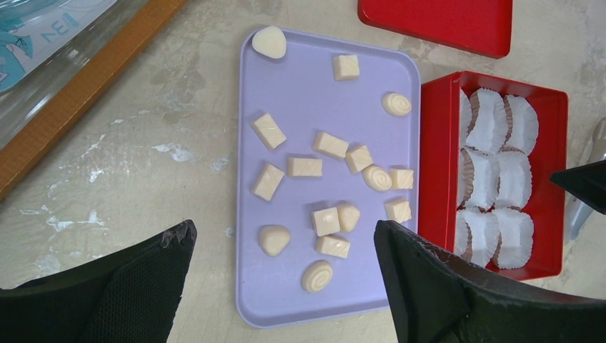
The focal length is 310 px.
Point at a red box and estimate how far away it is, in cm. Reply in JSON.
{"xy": [548, 100], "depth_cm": 42.7}
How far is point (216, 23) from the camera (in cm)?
30.1
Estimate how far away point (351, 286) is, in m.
0.358
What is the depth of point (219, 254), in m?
0.306
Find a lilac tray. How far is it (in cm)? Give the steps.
Location: (291, 88)
Opposite edges: (325, 317), (331, 39)
Size in pixels = sqrt((331 - 325)^2 + (317 - 39)^2) = 278 px
True size ≈ 30.9 cm
Depth = focal length * true size / size in pixels = 310 * 30.9 / 278 = 34.5 cm
